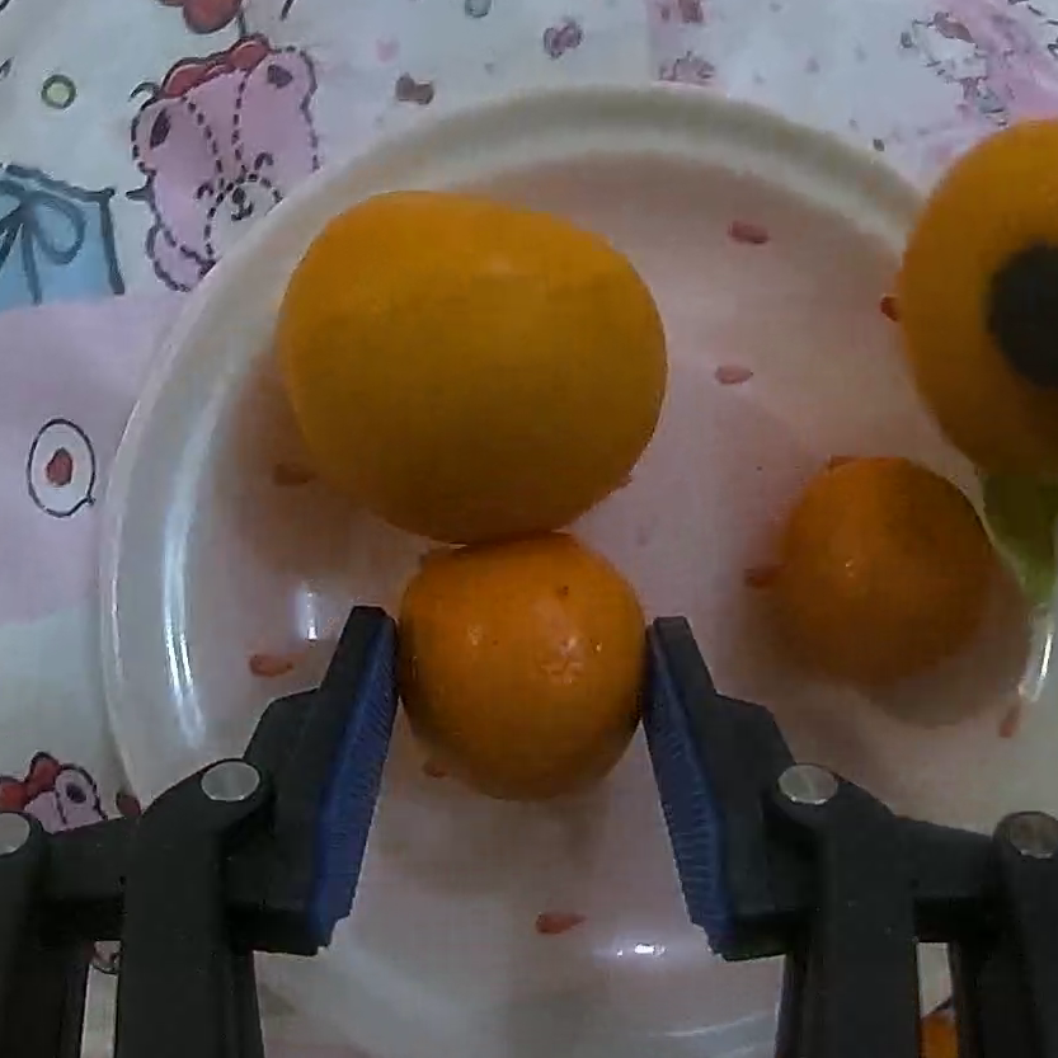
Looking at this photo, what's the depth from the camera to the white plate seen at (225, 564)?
It's 12.9 centimetres away.
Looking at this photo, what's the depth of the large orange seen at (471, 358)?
It's 9.9 centimetres away.
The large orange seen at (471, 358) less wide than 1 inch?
No.
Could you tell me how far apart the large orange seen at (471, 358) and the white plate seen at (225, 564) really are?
It comes to 6.3 centimetres.
